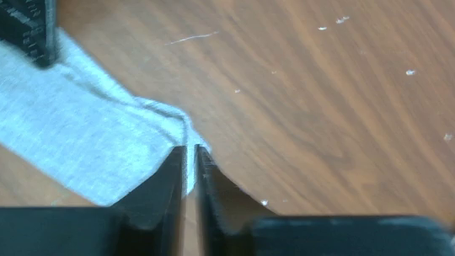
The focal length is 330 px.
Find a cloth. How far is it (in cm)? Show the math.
Pixel: (98, 137)
Endpoints: (16, 153), (80, 48)
Span in the image = sqrt((80 - 16)**2 + (153 - 48)**2) = 123 px
Actual span ~ 9.0 cm
Distance from the camera = focal length * actual span / span in the image = 330 * 9.0 / 123 = 24.1 cm
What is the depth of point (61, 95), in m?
0.242
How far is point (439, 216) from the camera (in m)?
0.352
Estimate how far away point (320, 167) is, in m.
0.312
